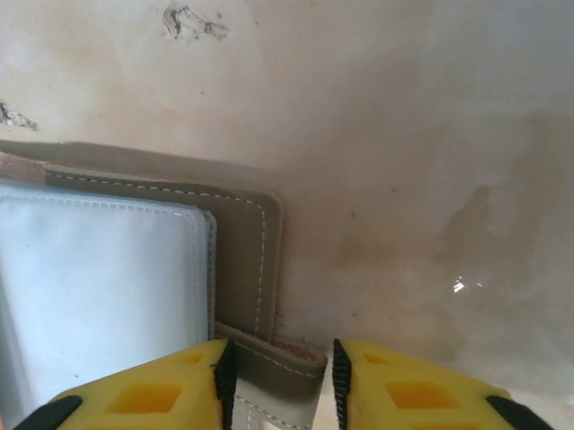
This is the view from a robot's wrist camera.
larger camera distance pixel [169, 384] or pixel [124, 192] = pixel [124, 192]
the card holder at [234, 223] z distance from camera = 9.0 centimetres
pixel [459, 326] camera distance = 9.0 centimetres
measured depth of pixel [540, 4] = 6.8 centimetres
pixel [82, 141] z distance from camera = 9.2 centimetres
